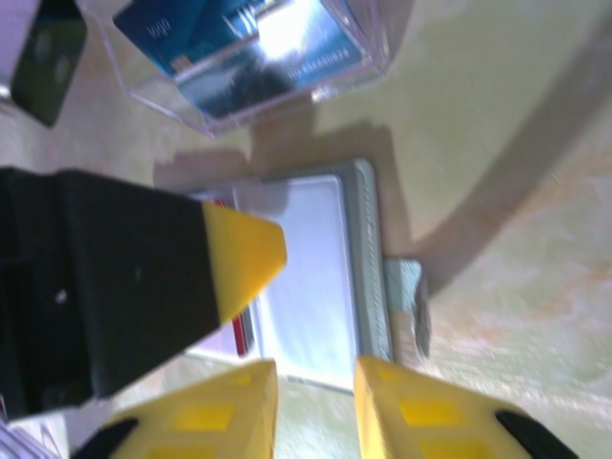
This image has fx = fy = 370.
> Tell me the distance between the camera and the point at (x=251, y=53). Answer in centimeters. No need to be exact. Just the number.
13
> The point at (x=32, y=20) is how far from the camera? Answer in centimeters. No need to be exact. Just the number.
11
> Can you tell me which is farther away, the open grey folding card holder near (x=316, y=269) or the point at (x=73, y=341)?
open grey folding card holder near (x=316, y=269)
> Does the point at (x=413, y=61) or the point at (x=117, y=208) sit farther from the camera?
point at (x=413, y=61)
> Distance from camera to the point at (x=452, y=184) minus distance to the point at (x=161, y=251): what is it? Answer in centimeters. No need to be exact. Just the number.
4
